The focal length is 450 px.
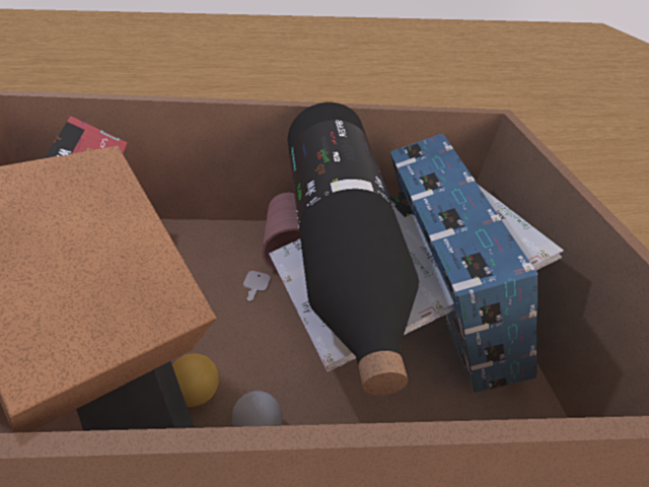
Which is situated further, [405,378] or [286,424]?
[286,424]

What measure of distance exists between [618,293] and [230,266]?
1.258 ft

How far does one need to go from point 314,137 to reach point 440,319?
0.811 feet

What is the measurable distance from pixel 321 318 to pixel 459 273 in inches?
4.51

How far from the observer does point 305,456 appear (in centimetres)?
22.6

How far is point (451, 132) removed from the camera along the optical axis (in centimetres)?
56.4

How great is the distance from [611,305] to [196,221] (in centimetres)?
46.3

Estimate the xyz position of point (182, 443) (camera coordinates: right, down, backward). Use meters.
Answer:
(-0.069, 0.097, -0.213)

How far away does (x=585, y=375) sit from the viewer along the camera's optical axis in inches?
16.90

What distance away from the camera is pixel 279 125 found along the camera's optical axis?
20.66 inches

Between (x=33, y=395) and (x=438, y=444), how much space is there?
0.201 m

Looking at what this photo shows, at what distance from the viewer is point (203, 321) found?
0.882 ft

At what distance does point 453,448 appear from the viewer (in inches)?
9.38

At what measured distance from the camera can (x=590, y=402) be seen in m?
0.423

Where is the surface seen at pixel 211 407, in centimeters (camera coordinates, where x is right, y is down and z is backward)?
(-10.3, 14.9, -40.3)

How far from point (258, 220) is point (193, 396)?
288mm

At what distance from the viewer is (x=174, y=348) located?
0.281m

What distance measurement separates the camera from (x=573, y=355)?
0.444 meters

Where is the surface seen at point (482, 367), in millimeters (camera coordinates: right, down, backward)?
(142, 113, -426)
